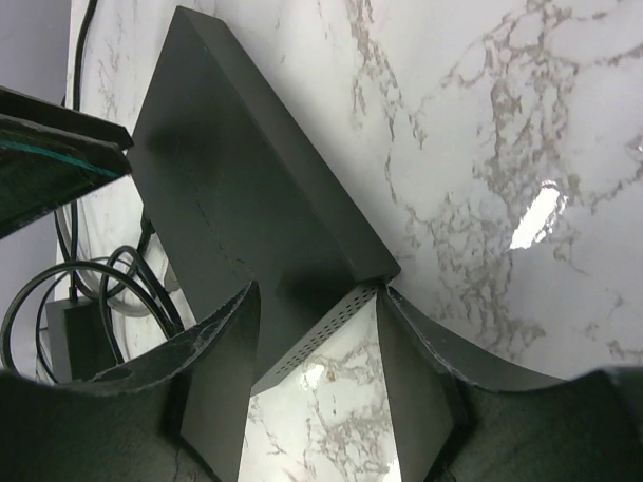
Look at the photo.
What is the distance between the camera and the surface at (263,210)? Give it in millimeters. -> 158 millimeters
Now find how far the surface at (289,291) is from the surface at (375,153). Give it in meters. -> 0.060 meters
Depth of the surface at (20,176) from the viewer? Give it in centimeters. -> 14.9 centimeters
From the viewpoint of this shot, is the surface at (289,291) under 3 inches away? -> No
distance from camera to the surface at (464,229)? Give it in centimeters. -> 13.0 centimeters
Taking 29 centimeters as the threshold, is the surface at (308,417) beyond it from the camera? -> No
